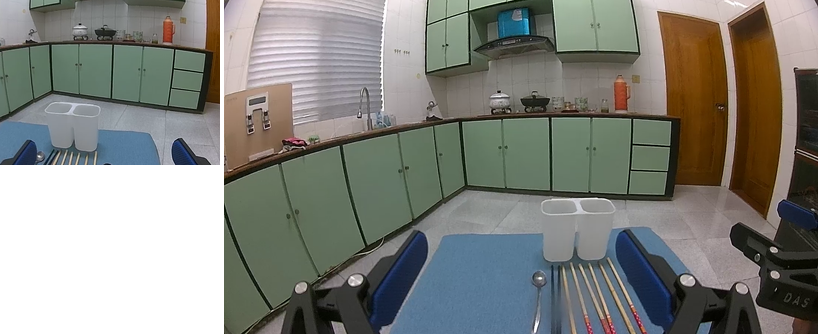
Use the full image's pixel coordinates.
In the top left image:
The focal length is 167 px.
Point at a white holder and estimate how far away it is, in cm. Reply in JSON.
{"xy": [73, 124], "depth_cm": 44.7}
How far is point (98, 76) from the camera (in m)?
2.18
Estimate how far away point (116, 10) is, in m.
2.35
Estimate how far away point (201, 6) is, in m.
1.90
